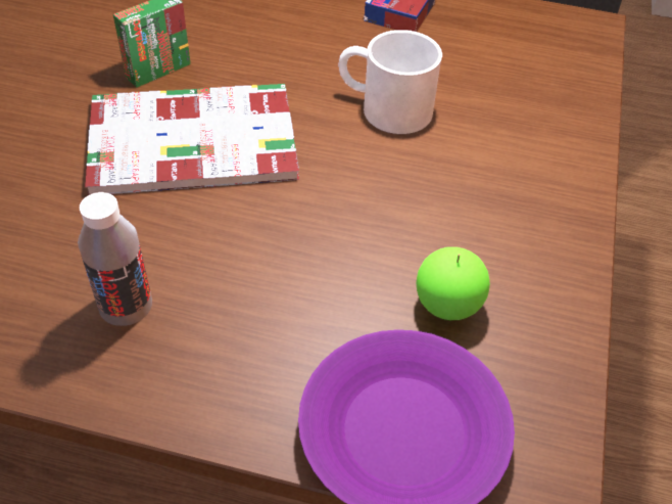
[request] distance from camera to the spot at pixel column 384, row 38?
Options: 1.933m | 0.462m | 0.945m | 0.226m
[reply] 0.945m
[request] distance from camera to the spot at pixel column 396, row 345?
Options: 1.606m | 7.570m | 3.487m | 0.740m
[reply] 0.740m
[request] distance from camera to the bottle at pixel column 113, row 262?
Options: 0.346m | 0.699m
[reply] 0.699m
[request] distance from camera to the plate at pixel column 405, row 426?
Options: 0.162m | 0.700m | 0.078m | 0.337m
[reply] 0.700m
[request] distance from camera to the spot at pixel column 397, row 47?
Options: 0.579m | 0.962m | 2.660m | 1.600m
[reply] 0.962m
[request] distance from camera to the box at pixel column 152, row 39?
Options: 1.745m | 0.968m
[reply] 0.968m
